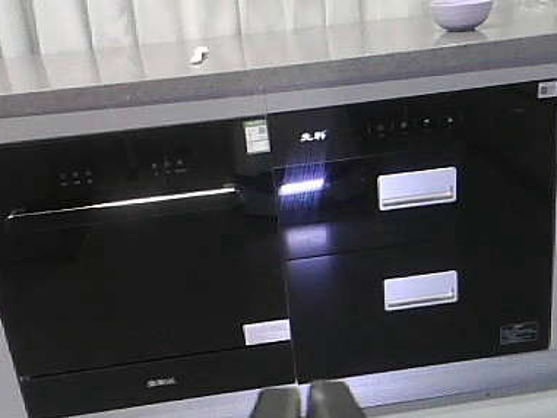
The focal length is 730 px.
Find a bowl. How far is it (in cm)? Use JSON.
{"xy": [461, 13], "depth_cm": 149.3}
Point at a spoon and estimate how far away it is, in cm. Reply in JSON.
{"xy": [196, 54], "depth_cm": 154.0}
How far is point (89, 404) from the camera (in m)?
1.58
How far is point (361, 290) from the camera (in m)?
1.56
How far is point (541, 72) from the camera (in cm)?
141.9
